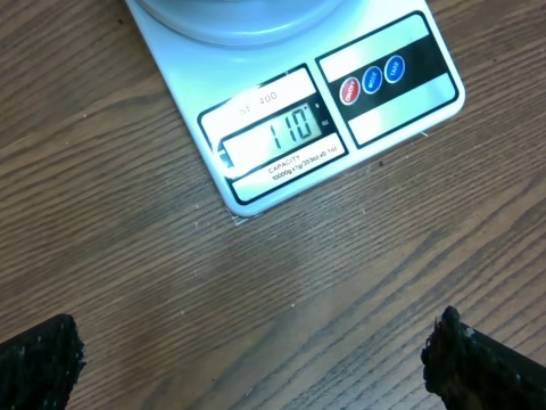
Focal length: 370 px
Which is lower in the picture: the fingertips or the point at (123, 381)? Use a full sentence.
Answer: In the picture, the point at (123, 381) appears lower than the fingertips.
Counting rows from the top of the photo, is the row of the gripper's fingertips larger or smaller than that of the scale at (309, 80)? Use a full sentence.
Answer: The row number is larger for the gripper's fingertips.
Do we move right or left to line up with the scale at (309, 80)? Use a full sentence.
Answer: For alignment with the scale at (309, 80), the direction of travel is right.
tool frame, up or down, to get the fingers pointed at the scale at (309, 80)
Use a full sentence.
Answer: For pointing at the scale at (309, 80), the required vertical shift in the tool frame is up.
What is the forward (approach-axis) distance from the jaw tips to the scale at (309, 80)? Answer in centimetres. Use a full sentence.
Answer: The axial distance from the jaws to the scale at (309, 80) is 14 cm.
